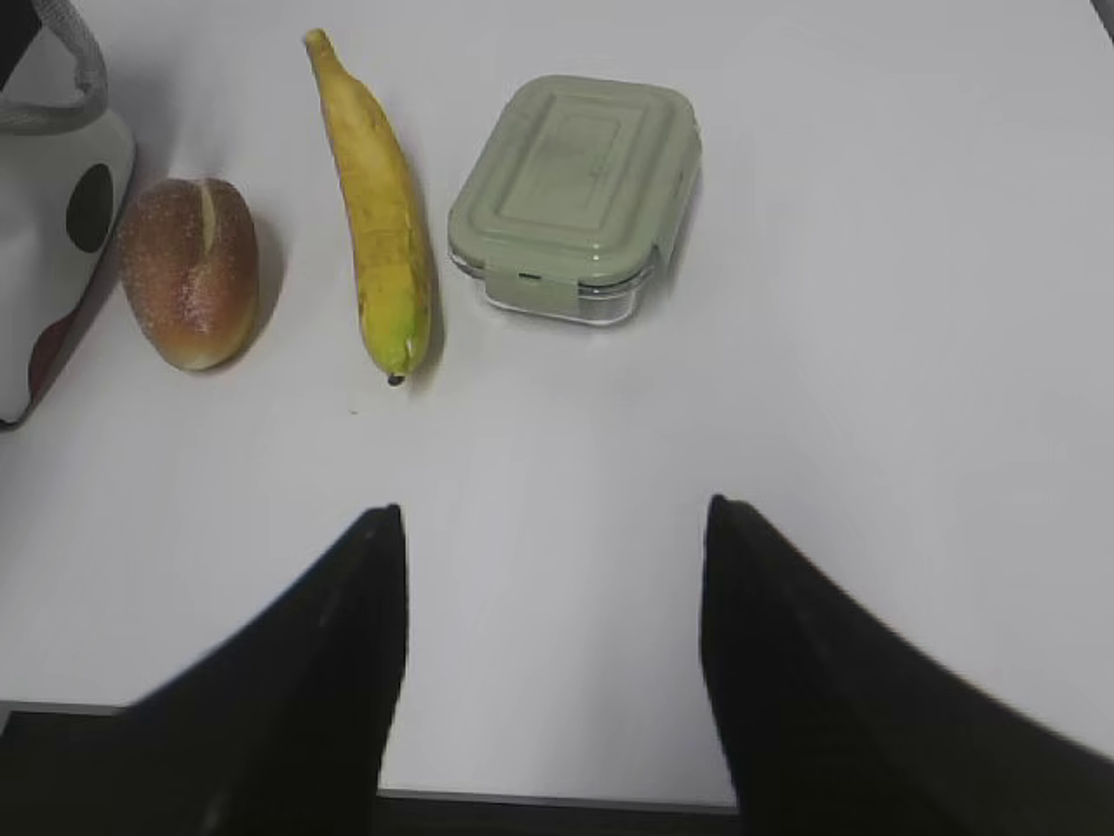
Query: how long is the thing, the bread
Result: 99 mm
Query: I'd like to know the distance between the banana @ (392, 260) and the grey webbing handle @ (21, 117).
Result: 172 mm
